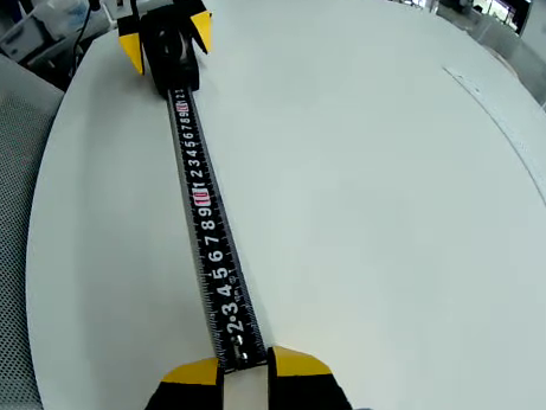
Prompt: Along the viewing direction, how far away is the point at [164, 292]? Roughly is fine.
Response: 5 inches

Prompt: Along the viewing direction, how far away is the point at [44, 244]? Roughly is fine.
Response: 6 inches

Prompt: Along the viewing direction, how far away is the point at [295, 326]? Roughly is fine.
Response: 5 inches

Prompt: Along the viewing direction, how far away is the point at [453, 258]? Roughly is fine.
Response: 6 inches

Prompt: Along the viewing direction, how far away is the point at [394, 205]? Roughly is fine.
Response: 7 inches

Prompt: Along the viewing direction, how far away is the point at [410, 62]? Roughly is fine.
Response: 11 inches

